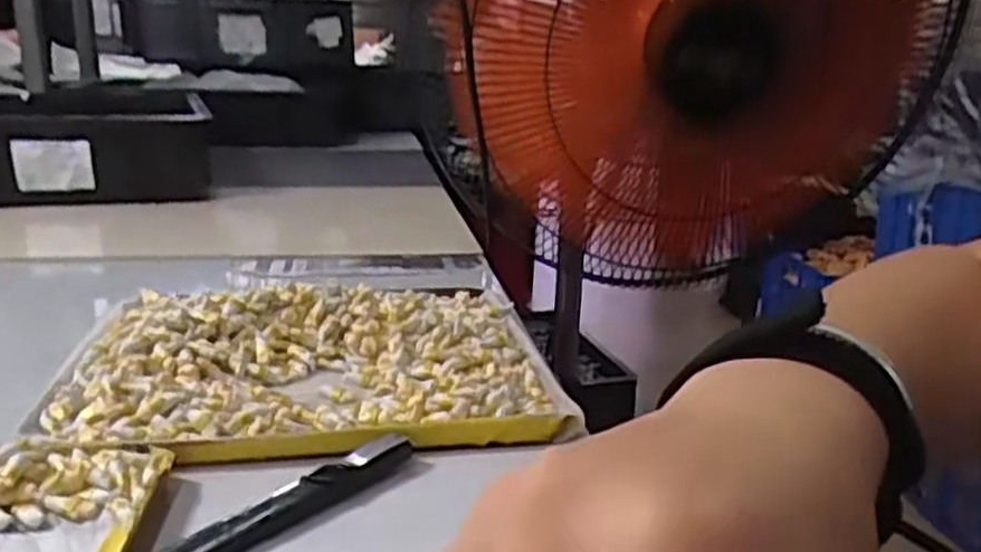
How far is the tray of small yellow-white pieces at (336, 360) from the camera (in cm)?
46.9
